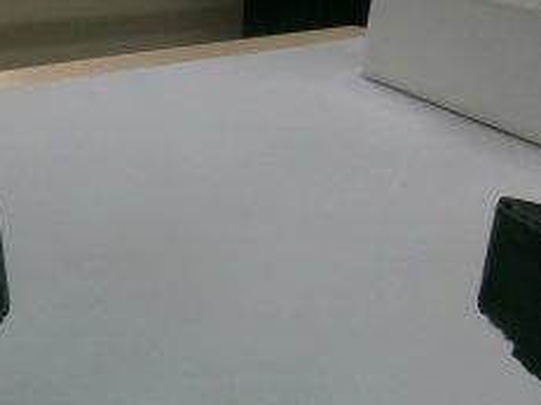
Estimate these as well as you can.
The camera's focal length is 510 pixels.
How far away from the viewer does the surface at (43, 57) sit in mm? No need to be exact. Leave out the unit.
1461

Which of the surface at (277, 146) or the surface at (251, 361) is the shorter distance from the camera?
surface at (251, 361)

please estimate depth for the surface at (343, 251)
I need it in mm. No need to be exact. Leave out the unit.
270

